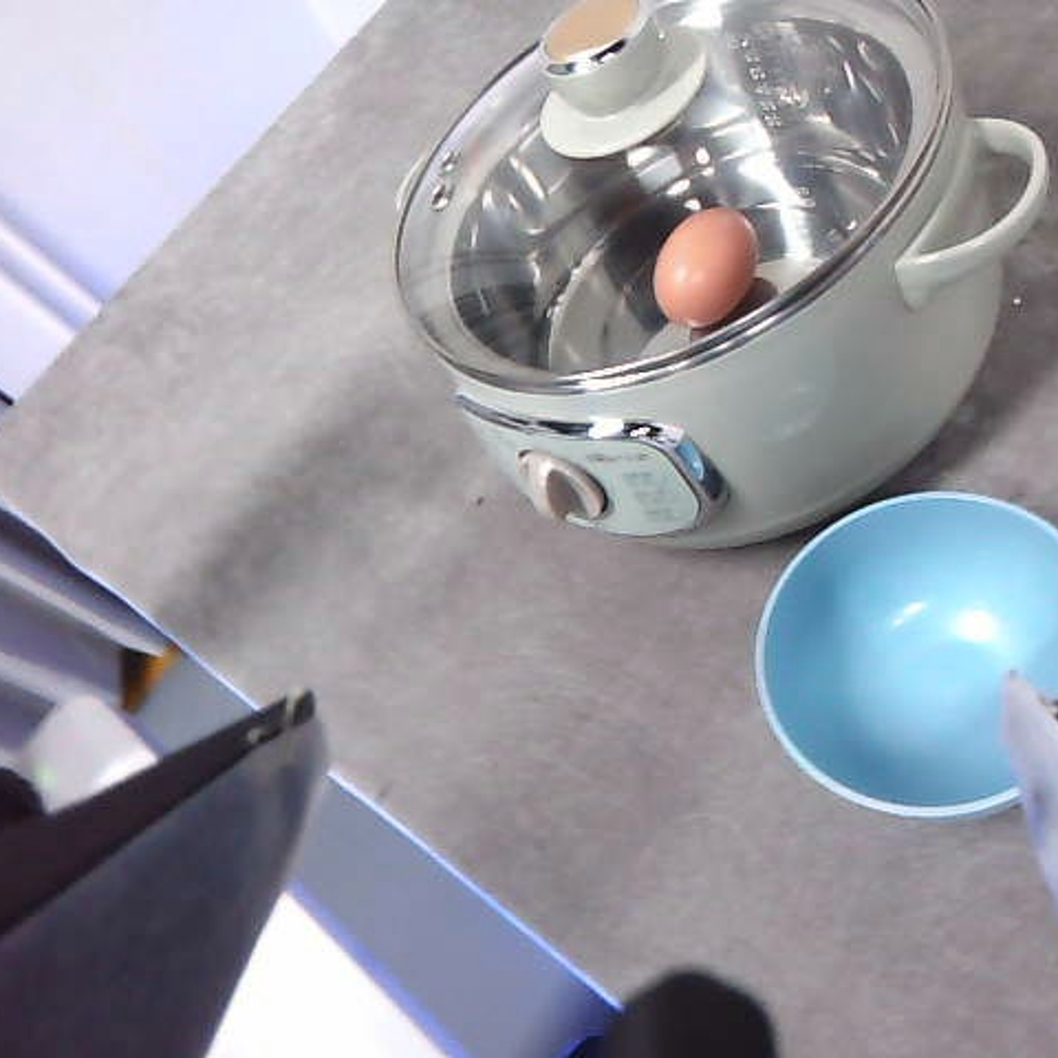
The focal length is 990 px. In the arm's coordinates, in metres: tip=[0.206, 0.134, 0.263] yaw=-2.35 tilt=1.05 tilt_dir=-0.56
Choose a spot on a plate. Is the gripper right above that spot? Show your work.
Plate: pixel (935, 651)
Spot straight below the gripper: (928, 1044)
Gap right in the picture ~ 0.024 m
Gap up in the picture ~ 0.131 m
Picture right, in the arm's axes = (cos(yaw), sin(yaw)) = (cos(-2.35), sin(-2.35)) = (-0.703, -0.711)
Picture up, in the arm's axes = (-sin(yaw), cos(yaw)) = (0.711, -0.703)
Move = gap right * picture right + gap up * picture up = 0.024 * (-0.703, -0.711) + 0.131 * (0.711, -0.703) = (0.076, -0.109) m
Goal = tip + move = (0.206, 0.134) + (0.076, -0.109) = (0.282, 0.025) m
Distance to move = sqrt(0.076**2 + (-0.109)**2) = 0.133 m
Lined up (within 0.02 m)? 0.133 >= 0.02, so no
